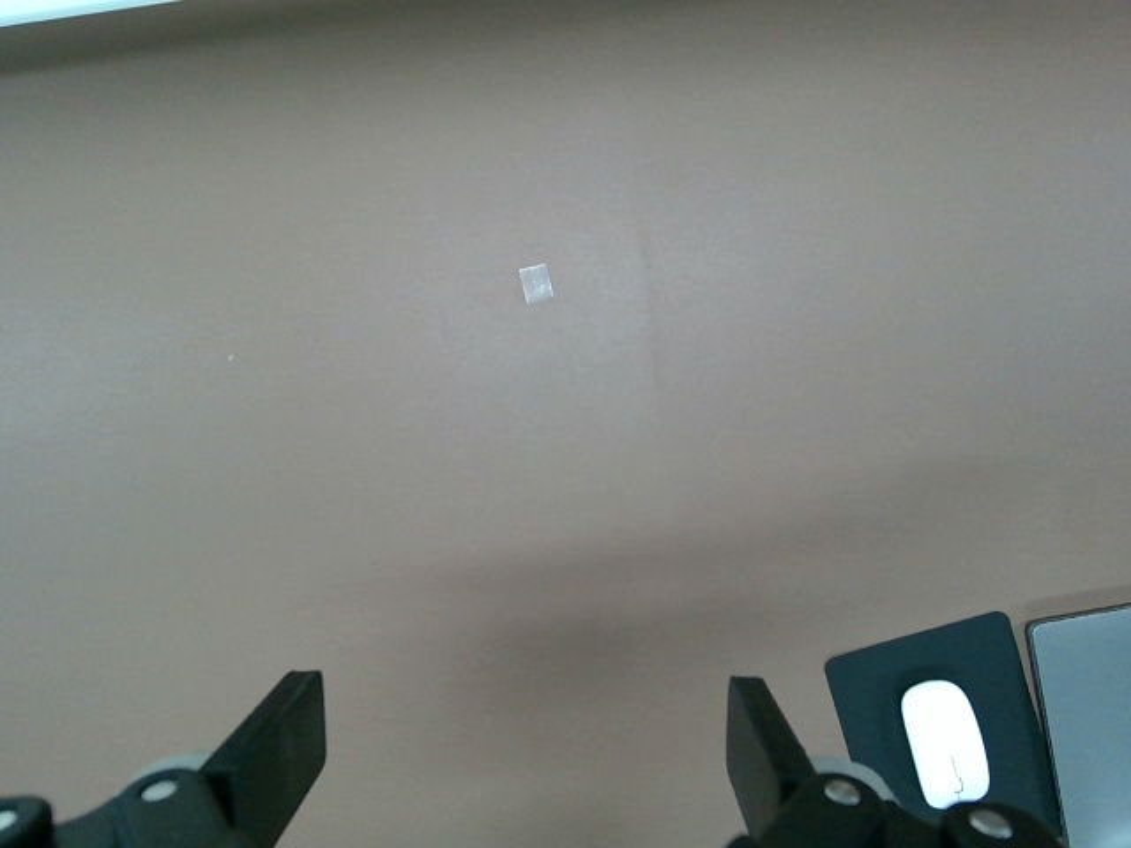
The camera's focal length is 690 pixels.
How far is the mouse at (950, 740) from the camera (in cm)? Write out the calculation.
Real span ≈ 5.6 cm
Edge pixels: (912, 751), (979, 733)
Span in pixels = sqrt((979 - 912)^2 + (751 - 733)^2) = 69 px
Depth = focal length * real span / span in pixels = 690 * 5.6 / 69 = 56.0 cm
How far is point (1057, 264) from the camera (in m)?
0.563
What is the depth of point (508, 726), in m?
0.609
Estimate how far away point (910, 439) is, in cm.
57.8
